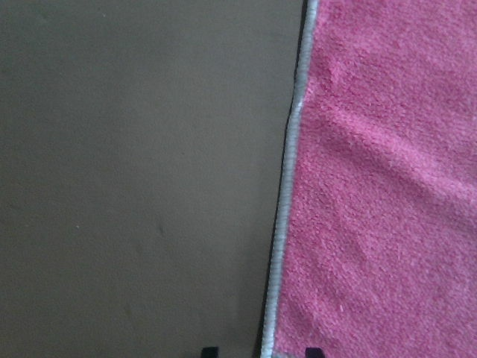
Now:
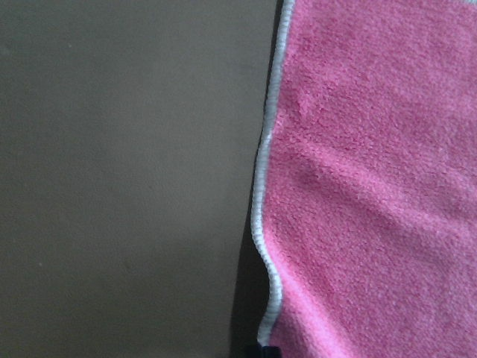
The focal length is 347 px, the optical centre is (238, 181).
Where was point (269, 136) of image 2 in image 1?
[300, 104]
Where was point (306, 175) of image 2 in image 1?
[338, 143]
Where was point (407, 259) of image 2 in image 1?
[440, 228]
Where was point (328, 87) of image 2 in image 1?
[359, 55]
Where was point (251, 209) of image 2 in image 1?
[282, 177]
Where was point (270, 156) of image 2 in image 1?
[301, 124]
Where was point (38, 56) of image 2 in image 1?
[73, 25]
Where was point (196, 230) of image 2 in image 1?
[228, 196]
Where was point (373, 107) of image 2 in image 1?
[405, 75]
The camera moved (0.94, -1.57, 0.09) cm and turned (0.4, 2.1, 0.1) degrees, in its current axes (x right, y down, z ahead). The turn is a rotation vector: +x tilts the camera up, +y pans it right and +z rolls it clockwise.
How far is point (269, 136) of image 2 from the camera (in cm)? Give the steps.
Match in image 1: (300, 104)
Lens distortion: small
Without the rotation = (300, 104) rotated by (-0.4, -2.1, -0.1) degrees = (287, 107)
Shift in y = 107 - 136 = -29 px
Pixels from centre = 107 - 181 = -74 px
Depth = (focal length * move down - pixels from centre * move ahead) / shift = (347 * (-1.57) - (-74) * 0.09) / (-29) = (-544.79 - (-6.66)) / (-29) = -538.13 / (-29) = 18.6 cm
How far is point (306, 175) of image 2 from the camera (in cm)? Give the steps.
Match in image 1: (338, 143)
Lens distortion: small
Without the rotation = (338, 143) rotated by (-0.4, -2.1, -0.1) degrees = (324, 146)
Shift in y = 146 - 175 = -29 px
Pixels from centre = 146 - 181 = -35 px
Depth = (focal length * move down - pixels from centre * move ahead) / shift = (347 * (-1.57) - (-35) * 0.09) / (-29) = (-544.79 - (-3.15)) / (-29) = -541.64 / (-29) = 18.7 cm
